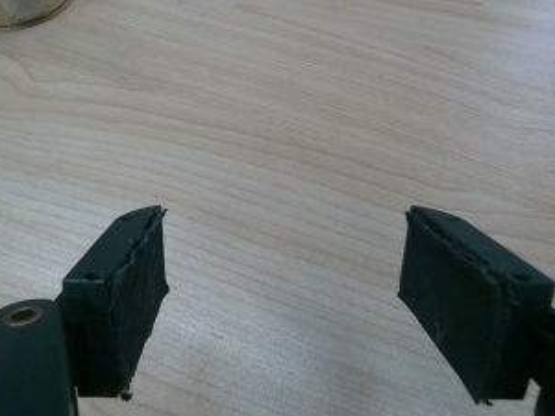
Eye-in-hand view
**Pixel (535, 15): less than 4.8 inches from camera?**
no

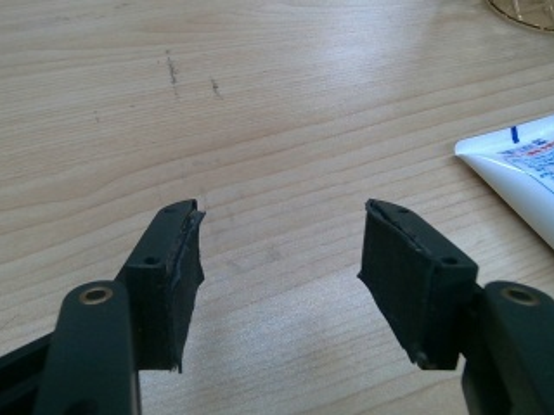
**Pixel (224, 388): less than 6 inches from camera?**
yes

